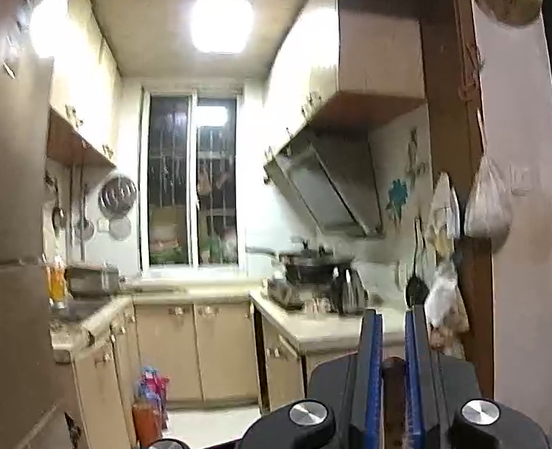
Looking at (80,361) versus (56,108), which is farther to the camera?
(56,108)

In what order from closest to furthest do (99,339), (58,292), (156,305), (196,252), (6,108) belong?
(6,108) → (99,339) → (58,292) → (156,305) → (196,252)

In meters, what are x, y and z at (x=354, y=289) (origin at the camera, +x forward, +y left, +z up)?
(2.054, -0.346, -0.293)

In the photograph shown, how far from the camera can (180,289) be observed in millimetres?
3128

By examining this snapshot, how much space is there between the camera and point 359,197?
7.587 feet

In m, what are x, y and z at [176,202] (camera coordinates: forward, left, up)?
(3.533, 0.768, 0.159)

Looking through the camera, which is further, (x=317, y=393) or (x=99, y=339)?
(x=99, y=339)

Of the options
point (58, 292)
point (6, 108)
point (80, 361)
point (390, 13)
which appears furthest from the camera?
point (58, 292)

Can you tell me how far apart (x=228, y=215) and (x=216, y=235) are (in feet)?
0.611

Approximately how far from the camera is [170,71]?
3317mm

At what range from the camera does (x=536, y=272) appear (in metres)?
1.441

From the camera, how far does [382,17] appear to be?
1.682 metres

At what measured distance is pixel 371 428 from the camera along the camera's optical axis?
0.078m

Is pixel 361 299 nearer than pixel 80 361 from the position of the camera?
No

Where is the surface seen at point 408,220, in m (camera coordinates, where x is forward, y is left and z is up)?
(1.974, -0.575, 0.015)

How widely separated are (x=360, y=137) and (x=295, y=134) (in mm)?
333

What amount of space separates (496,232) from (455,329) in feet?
1.156

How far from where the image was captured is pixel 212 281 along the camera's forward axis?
331.3cm

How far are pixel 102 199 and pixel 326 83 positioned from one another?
2.144m

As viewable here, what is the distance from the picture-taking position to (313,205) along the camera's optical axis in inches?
110.97

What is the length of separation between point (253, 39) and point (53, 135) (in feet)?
4.503

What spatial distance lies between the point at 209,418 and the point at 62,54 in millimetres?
2237

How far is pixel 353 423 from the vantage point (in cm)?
8.0
